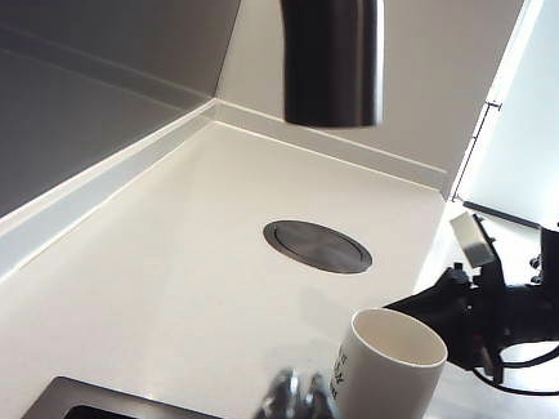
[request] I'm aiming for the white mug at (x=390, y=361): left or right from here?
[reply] right
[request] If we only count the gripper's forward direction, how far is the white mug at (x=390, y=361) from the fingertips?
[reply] 10.1 in
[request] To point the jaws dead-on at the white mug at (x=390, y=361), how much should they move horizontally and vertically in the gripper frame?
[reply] right: 1.2 in / down: 10.8 in
